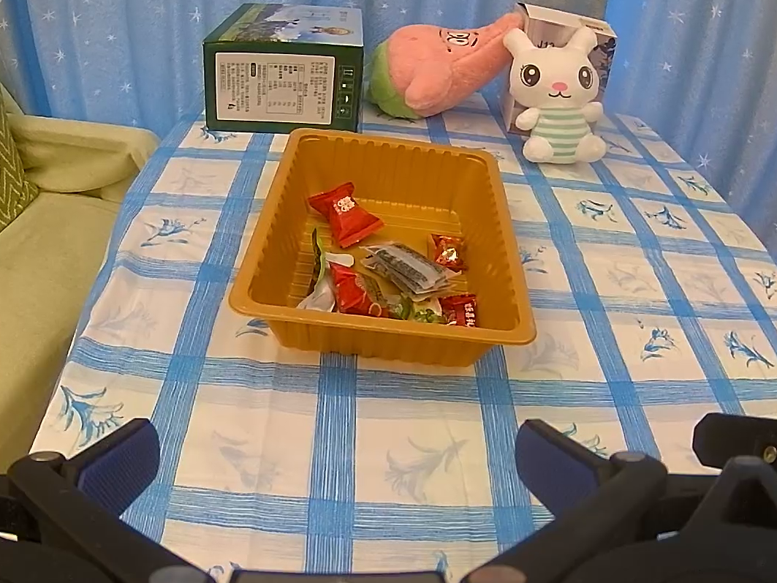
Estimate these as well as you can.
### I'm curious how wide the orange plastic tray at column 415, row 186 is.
21.3 centimeters

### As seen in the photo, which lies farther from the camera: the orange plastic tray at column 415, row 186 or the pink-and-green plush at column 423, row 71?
The pink-and-green plush

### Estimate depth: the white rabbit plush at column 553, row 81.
62.6 centimeters

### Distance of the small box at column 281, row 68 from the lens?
64.2 centimeters

